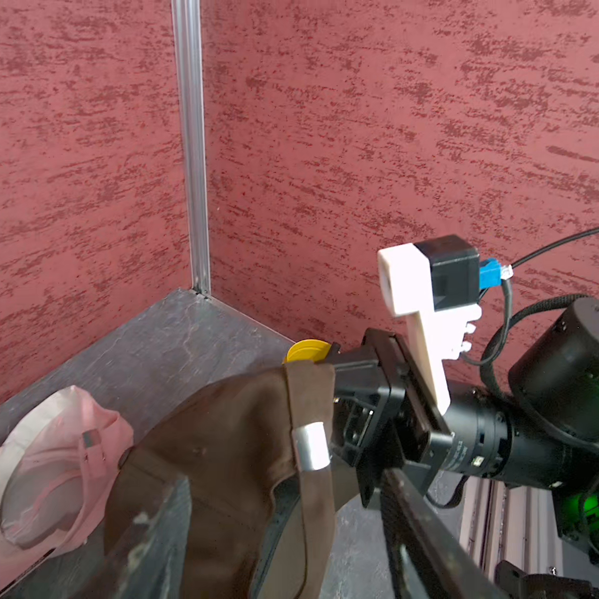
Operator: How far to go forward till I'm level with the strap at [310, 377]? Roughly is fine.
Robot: approx. 0.09 metres
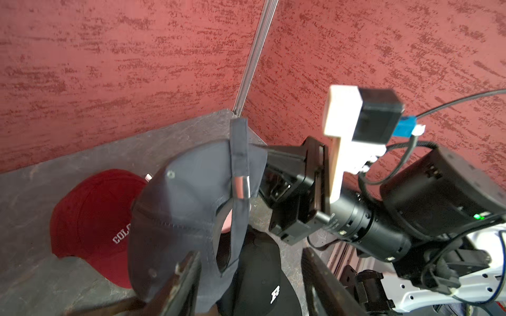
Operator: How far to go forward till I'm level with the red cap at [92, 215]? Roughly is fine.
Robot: approx. 0.19 metres
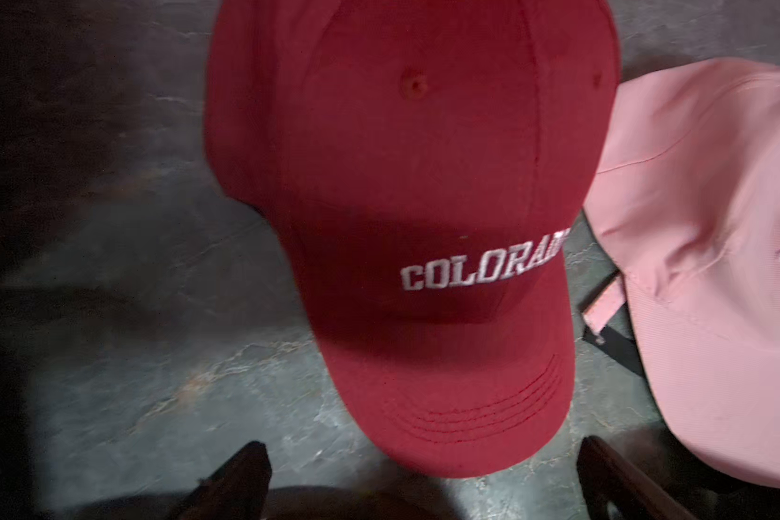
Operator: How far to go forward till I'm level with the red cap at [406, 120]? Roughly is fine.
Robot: approx. 0.04 metres
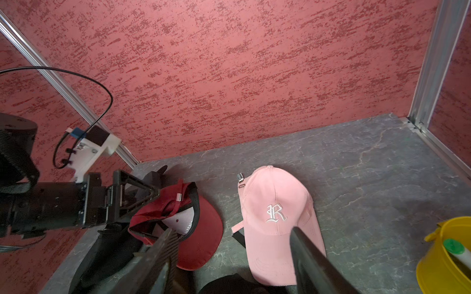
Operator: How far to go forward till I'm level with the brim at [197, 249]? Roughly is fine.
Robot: approx. 0.19 metres
